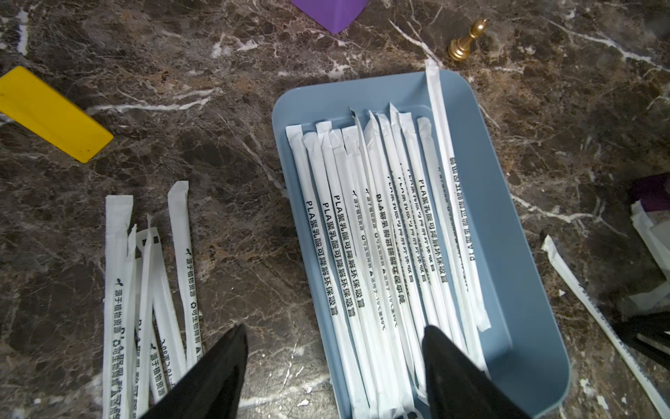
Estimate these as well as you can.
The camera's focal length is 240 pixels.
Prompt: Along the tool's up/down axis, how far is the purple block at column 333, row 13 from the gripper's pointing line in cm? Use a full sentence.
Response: Measured in the wrist cam image, the purple block at column 333, row 13's vertical distance from the end effector's aim line is 13.9 cm up.

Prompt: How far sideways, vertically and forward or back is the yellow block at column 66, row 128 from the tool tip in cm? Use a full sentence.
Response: Reaching the yellow block at column 66, row 128 means the fingers travel 19.1 cm left, 5.7 cm up and 11.3 cm forward.

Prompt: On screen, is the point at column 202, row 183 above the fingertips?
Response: Yes.

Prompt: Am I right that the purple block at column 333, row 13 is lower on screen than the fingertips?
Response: No.

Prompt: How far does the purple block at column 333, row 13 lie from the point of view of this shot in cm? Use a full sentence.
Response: The purple block at column 333, row 13 has a depth from the camera of 23.0 cm.

